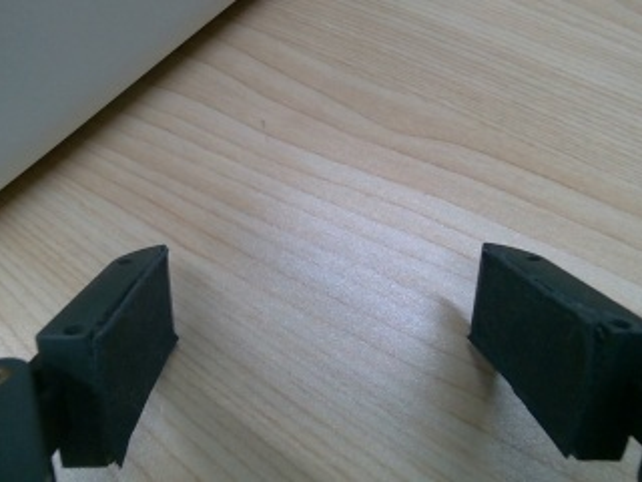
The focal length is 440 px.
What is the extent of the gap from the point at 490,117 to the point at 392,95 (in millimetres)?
33

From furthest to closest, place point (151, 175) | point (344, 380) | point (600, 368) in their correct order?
point (151, 175) → point (344, 380) → point (600, 368)

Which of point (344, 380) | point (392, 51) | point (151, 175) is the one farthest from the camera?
point (392, 51)

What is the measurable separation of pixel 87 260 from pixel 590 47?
192 mm

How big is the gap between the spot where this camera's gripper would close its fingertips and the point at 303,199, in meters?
0.025

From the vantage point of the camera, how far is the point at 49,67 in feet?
0.346

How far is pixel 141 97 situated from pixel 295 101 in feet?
0.173

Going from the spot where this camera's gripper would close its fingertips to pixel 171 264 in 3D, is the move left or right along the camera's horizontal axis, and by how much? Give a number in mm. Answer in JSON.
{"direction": "left", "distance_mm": 41}

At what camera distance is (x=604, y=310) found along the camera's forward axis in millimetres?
68

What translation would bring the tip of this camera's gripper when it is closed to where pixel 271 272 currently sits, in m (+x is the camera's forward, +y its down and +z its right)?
(0.004, 0.002, -0.014)

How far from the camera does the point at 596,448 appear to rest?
0.069 m

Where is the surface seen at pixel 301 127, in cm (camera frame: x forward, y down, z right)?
(14.2, -3.7, -0.6)

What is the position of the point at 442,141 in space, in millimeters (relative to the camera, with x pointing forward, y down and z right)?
(143, -32, 39)

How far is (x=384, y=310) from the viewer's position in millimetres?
114

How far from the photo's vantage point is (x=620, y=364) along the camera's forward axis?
2.56 inches

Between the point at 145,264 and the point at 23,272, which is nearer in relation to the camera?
the point at 145,264

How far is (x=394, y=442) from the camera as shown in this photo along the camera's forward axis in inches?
3.86

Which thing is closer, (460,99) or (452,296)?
(452,296)

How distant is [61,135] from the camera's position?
0.121m

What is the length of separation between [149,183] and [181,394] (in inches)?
2.48

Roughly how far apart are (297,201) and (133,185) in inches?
1.95

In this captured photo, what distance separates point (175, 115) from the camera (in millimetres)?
141

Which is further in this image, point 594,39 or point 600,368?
point 594,39

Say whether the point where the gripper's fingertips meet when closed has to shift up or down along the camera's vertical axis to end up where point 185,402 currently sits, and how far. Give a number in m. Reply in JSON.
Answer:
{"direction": "down", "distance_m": 0.031}

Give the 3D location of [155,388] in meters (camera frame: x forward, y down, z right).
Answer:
(0.099, 0.035, -0.039)

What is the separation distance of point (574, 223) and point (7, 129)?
157 mm

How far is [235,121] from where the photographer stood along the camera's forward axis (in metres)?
0.142
